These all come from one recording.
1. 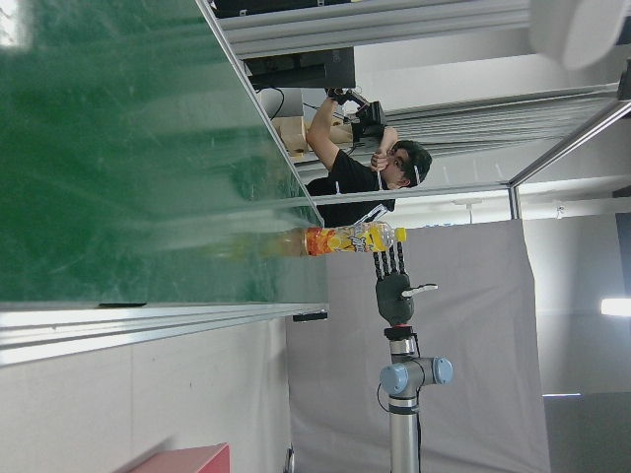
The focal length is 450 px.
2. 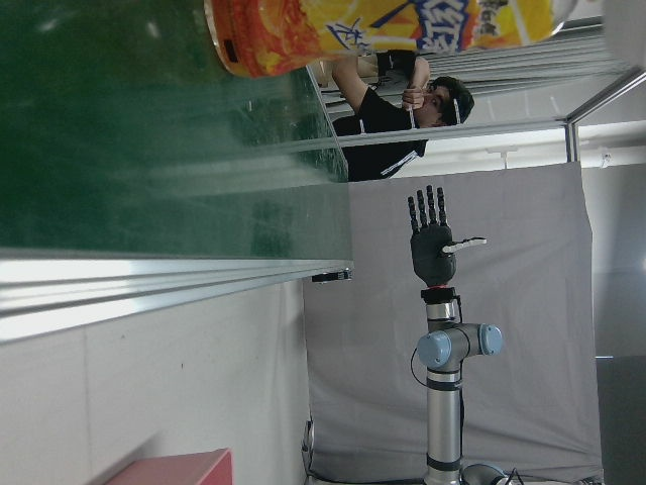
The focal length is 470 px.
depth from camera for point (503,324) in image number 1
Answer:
1.660m.
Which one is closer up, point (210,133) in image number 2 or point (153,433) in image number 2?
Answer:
That would be point (210,133) in image number 2.
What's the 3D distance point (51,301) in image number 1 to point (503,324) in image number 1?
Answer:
Just about 1.705m.
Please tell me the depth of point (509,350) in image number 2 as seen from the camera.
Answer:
Depth: 1.492m.
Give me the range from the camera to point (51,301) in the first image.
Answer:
0.175m, roughly.
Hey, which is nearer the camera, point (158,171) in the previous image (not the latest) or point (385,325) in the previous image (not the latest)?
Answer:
Point (158,171) in the previous image (not the latest) sits closer.
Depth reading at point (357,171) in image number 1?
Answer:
Somewhere near 1.974m.
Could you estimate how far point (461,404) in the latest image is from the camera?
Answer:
1.071m.
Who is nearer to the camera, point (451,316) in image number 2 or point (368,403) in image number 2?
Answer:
Point (451,316) in image number 2 is in front.
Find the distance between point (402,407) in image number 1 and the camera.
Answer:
1.197m, roughly.
